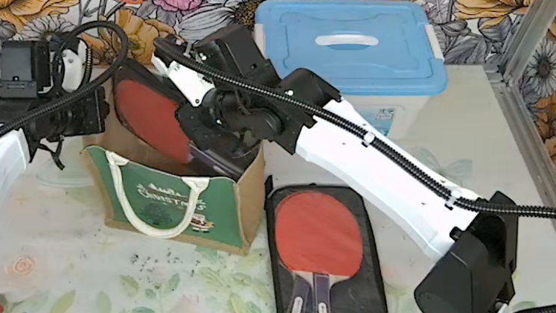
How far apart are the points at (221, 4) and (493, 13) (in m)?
0.570
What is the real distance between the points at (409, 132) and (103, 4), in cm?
66.5
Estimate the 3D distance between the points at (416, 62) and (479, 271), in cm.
58.0
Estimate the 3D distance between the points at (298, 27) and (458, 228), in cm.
62.7
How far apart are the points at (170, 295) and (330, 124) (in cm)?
48.5
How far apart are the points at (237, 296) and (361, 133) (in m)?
0.452
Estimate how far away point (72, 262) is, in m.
0.950
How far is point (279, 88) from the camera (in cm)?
60.1
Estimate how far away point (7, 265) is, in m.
0.945
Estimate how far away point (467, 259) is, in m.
0.489
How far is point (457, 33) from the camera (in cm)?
122.1
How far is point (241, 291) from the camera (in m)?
0.921
